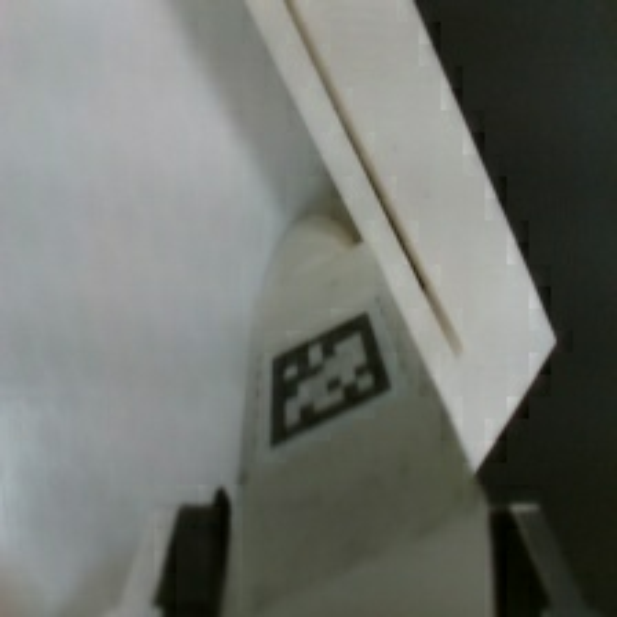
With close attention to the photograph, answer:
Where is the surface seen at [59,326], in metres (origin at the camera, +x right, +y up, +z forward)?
(-0.074, -0.004, 0.128)

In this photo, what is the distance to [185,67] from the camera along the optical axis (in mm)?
119

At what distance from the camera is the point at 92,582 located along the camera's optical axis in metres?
0.144

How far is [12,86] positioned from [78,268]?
0.031 m

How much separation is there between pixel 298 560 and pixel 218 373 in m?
0.083

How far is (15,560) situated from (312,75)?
128 mm

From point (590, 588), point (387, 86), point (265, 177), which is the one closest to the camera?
point (387, 86)

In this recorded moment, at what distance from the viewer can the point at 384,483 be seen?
63mm

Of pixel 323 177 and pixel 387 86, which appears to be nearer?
pixel 387 86

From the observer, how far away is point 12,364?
0.420 ft

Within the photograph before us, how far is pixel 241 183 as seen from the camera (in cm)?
12.7

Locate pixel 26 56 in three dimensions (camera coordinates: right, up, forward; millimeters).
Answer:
(-75, 36, 114)

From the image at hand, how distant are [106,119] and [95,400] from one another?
0.157ft

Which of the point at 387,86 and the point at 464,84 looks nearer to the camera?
the point at 387,86

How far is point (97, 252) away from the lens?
0.411ft

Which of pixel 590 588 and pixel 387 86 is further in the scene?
pixel 590 588

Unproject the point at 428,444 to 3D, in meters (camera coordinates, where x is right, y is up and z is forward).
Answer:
(0.017, -0.012, 0.063)

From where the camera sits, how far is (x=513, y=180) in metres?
0.141

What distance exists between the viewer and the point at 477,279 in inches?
4.52

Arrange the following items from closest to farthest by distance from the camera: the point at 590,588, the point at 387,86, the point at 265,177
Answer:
the point at 387,86 → the point at 265,177 → the point at 590,588

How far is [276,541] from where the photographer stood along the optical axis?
0.062 m

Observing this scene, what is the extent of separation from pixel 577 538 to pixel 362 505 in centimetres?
15.1
